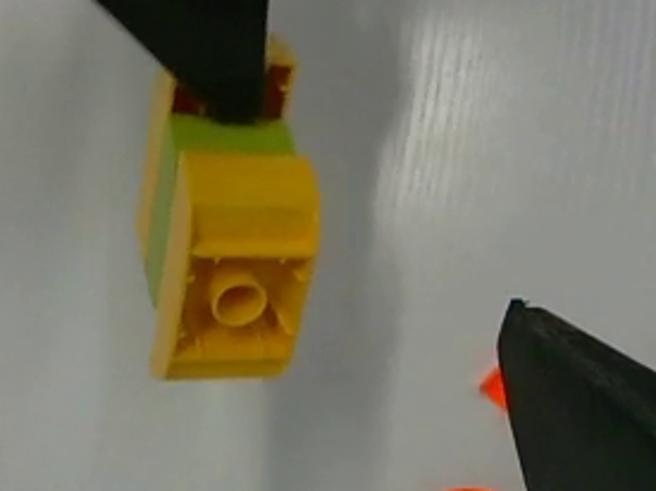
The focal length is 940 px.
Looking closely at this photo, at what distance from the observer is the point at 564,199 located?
33.4 cm

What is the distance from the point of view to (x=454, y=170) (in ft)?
1.117

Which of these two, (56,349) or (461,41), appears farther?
(56,349)

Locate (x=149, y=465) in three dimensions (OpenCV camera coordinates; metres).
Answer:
(-0.069, 0.084, 0.357)

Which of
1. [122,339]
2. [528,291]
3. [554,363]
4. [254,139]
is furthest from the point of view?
[122,339]

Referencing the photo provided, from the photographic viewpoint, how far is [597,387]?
109mm

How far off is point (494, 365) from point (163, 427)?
126mm

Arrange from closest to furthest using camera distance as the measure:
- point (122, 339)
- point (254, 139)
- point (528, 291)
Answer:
point (254, 139), point (528, 291), point (122, 339)

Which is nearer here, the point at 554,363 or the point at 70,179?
the point at 554,363

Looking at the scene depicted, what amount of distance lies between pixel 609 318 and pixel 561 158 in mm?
58

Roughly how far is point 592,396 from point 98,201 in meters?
0.282

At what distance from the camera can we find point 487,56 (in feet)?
1.114

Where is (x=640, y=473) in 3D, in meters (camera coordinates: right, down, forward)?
(0.032, 0.023, 0.098)

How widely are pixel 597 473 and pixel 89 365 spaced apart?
28.1 cm

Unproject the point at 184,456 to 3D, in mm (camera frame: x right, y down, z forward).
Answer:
(-55, 80, 355)

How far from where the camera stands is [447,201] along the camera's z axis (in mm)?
341

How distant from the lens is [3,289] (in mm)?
369

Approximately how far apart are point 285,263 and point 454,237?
0.438 feet

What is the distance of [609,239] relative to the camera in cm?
33.1

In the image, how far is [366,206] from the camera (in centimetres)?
34.6

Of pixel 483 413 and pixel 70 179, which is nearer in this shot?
pixel 483 413

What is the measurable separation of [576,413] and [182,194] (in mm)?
117

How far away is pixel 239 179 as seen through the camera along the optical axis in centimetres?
21.3
